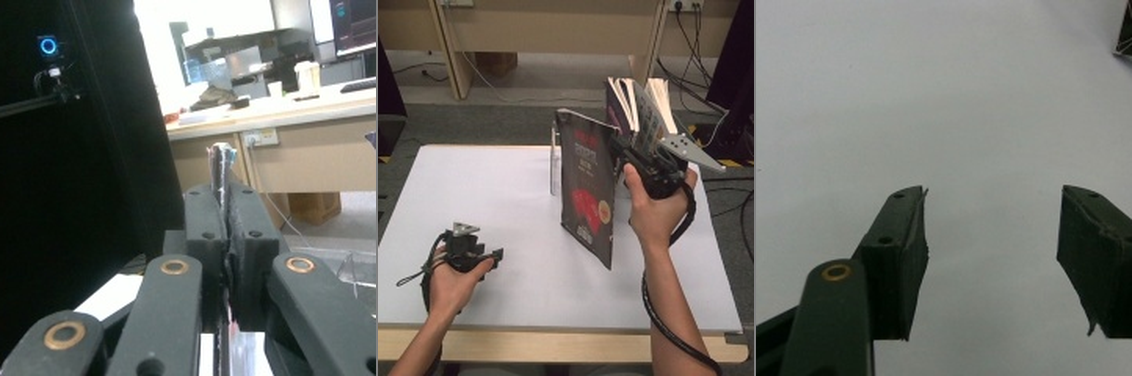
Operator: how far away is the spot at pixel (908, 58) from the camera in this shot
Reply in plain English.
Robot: Roughly 7.7 inches from the viewpoint.
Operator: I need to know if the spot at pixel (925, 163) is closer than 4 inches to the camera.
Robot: No
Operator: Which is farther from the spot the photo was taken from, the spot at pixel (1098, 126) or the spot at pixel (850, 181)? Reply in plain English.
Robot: That's the spot at pixel (1098, 126).
